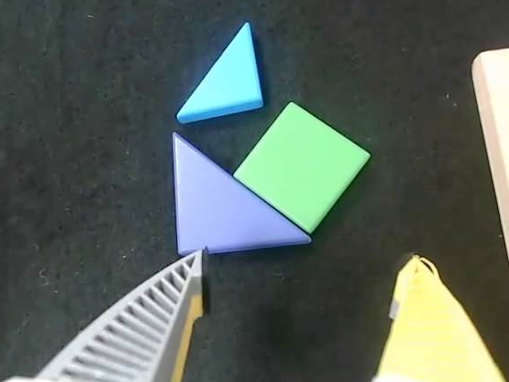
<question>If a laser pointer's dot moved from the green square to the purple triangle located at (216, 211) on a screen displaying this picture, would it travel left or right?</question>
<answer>Left.</answer>
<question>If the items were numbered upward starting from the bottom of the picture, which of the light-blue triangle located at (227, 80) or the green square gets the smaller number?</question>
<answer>The green square.</answer>
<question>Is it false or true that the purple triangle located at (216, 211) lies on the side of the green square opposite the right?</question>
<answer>True.</answer>
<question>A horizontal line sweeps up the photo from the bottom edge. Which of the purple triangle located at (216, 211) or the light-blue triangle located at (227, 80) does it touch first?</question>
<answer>The purple triangle.</answer>
